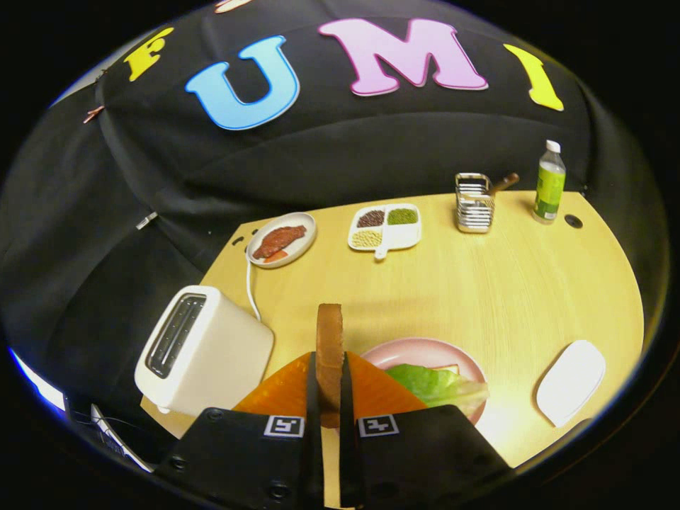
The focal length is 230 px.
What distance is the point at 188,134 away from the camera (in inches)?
21.18

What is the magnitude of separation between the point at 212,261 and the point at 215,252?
5.2cm

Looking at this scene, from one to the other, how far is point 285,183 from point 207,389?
633 mm

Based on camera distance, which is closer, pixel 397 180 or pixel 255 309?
pixel 255 309

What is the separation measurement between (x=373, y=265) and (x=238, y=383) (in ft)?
1.093

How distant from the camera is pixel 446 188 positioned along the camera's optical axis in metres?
0.589

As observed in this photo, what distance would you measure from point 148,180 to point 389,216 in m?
0.906

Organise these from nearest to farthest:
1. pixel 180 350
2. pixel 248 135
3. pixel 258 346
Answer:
pixel 180 350
pixel 258 346
pixel 248 135

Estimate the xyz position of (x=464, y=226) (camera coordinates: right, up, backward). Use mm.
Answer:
(255, 70, -426)

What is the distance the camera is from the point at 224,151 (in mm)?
593

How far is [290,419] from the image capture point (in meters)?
0.061

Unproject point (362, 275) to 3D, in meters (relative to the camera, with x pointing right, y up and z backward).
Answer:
(0.042, -0.044, -0.427)

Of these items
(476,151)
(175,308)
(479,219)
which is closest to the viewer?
(175,308)

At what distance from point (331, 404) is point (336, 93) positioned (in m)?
0.641

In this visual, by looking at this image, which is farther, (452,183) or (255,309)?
(452,183)

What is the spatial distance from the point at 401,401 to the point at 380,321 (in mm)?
268

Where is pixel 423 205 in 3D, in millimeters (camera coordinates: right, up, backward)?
(212, 145, -554)

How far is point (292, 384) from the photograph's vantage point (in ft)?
0.314

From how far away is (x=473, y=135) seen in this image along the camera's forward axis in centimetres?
45.7

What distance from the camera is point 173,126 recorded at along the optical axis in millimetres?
508

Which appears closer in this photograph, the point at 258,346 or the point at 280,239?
the point at 258,346

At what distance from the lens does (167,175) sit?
2.173ft

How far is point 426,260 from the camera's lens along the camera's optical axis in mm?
411
